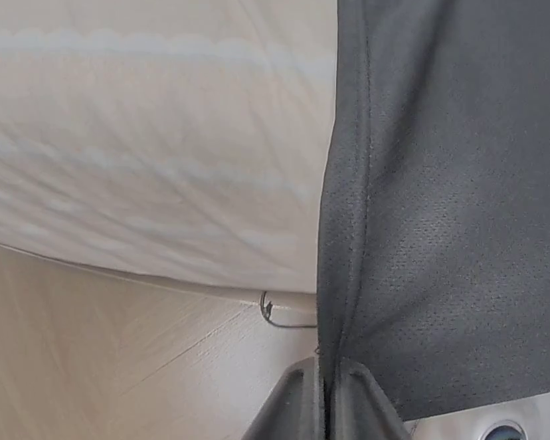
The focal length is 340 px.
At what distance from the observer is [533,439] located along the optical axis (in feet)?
0.762

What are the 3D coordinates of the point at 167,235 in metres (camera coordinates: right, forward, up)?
(-0.082, 0.263, -0.012)

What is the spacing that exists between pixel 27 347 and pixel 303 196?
23.25 inches

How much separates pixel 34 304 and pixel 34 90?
1.651 feet

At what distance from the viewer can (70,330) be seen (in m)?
0.525

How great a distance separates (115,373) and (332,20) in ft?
1.824

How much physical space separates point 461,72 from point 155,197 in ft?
0.666

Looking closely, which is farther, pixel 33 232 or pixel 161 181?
pixel 33 232

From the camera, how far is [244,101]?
17.3cm

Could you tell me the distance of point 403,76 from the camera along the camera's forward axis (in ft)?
0.537

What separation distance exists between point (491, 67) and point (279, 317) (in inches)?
17.69

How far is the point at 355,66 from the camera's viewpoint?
17.0 centimetres

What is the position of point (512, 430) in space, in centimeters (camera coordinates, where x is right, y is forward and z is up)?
(20.0, 23.3, -19.1)

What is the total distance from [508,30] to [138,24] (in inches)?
9.61

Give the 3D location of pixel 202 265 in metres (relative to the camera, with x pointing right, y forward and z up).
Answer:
(-0.067, 0.320, -0.042)

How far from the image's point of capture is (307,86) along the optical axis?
0.171m

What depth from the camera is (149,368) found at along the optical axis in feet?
1.656

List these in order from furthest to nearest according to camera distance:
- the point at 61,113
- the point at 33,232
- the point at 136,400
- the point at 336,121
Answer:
the point at 136,400, the point at 33,232, the point at 61,113, the point at 336,121

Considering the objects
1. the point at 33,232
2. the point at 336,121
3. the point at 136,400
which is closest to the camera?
the point at 336,121

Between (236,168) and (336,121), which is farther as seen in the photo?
(236,168)

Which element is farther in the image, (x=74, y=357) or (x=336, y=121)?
(x=74, y=357)

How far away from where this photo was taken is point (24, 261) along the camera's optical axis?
568 millimetres

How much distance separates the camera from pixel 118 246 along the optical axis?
1.040 ft
